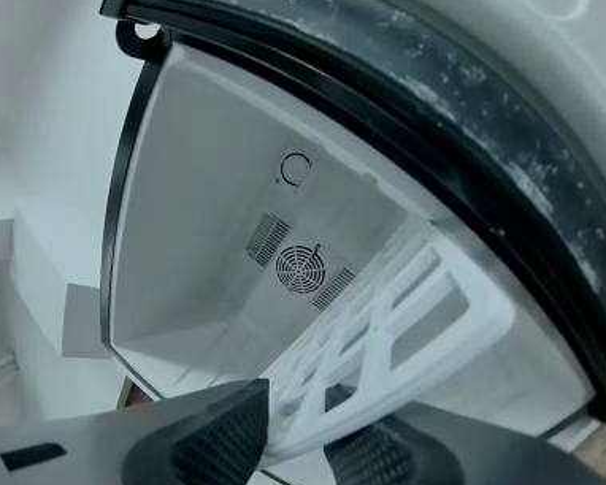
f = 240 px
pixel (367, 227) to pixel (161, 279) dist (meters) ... 0.276
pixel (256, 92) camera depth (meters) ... 0.118
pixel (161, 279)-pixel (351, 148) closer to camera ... pixel (351, 148)
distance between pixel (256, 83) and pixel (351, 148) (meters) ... 0.062
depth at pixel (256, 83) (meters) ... 0.116
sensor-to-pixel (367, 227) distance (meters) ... 0.318
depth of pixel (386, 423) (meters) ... 0.063
